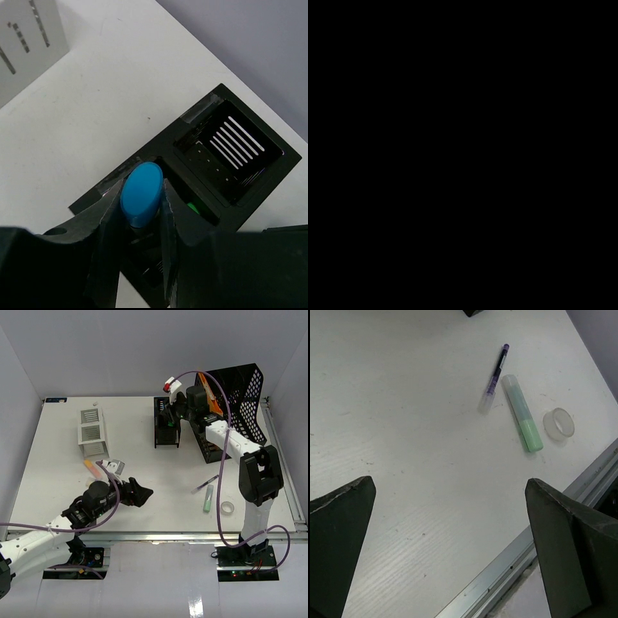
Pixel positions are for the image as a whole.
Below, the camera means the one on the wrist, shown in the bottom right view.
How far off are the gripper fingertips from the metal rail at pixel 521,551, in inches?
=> It's 9 in.
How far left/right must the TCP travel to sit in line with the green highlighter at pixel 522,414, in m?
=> Just about 0.09 m to the right.
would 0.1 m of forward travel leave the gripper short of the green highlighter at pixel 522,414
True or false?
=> True.
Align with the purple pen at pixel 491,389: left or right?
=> Should be right.
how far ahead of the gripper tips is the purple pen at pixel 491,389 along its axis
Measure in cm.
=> 23 cm along the approach axis.
